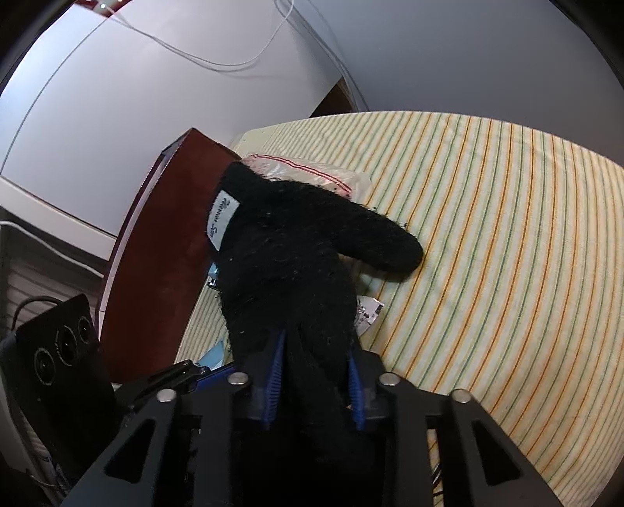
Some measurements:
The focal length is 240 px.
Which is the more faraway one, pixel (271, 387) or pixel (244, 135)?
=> Looks like pixel (244, 135).
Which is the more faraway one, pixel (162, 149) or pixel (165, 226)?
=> Looks like pixel (162, 149).
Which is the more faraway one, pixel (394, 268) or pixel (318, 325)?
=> Looks like pixel (394, 268).
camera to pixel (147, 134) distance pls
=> Roughly 28.0 cm.
